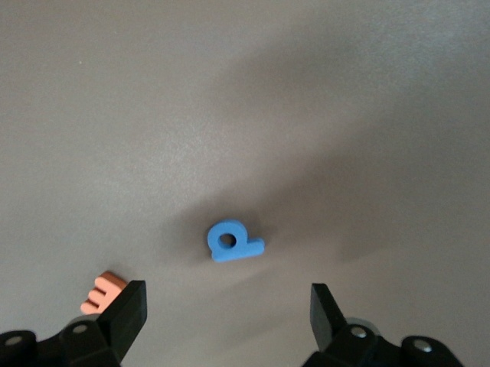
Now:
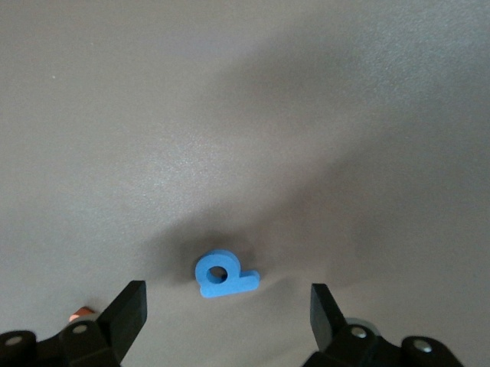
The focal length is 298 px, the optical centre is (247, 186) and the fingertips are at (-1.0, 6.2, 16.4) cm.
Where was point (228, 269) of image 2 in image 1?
[236, 236]
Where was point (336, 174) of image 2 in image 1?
[334, 152]
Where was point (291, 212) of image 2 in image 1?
[293, 186]
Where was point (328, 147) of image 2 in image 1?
[326, 128]
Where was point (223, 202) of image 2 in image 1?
[233, 176]
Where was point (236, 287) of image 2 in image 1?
[244, 252]
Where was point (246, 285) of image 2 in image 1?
[252, 250]
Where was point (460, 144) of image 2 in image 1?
[444, 126]
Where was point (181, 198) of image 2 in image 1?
[195, 173]
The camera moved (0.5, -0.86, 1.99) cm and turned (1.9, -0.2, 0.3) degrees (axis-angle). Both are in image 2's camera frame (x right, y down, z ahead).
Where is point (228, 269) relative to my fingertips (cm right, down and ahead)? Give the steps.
In image 1: (236, 236)
Lens distortion: small
With the camera's turn undone = (236, 236) rotated by (-1.9, 0.2, -0.3) degrees = (237, 246)
Shift in y = 246 - 269 = -23 px
Pixels from centre = 246 - 186 = 60 px
Depth = (focal length * move down - pixels from centre * move ahead) / shift = (298 * (-0.86) - 60 * 1.99) / (-23) = (-256.28 - 119.4) / (-23) = -375.68 / (-23) = 16.3 cm
Right of the camera = (x - centre x) * depth / focal length = (228 - 247) * 16.3 / 298 = -1.0 cm
Down from the camera = (y - centre y) * depth / focal length = (269 - 186) * 16.3 / 298 = 4.5 cm
From the fingertips = (right, down, depth) - fingertips = (-1.0, 4.5, 16.3) - (-1.0, 6.2, 16.4) = (0.0, -1.7, -0.1) cm
If I closed now, would that point be between the fingertips? maybe
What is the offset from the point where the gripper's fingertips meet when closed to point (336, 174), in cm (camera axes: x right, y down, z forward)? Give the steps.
In image 1: (334, 152)
Lens distortion: small
With the camera's turn undone = (334, 152) rotated by (-1.9, 0.2, -0.3) degrees = (335, 161)
Shift in y = 161 - 174 = -13 px
Pixels from centre = 161 - 186 = -25 px
Depth = (focal length * move down - pixels from centre * move ahead) / shift = (298 * (-0.86) - (-25) * 1.99) / (-13) = (-256.28 - (-49.75)) / (-13) = -206.53 / (-13) = 15.9 cm
Right of the camera = (x - centre x) * depth / focal length = (336 - 247) * 15.9 / 298 = 4.7 cm
Down from the camera = (y - centre y) * depth / focal length = (174 - 186) * 15.9 / 298 = -0.6 cm
From the fingertips = (right, down, depth) - fingertips = (4.7, -0.6, 15.9) - (-1.0, 6.2, 16.4) = (5.7, -6.8, -0.5) cm
If I closed now, would that point be between the fingertips? no
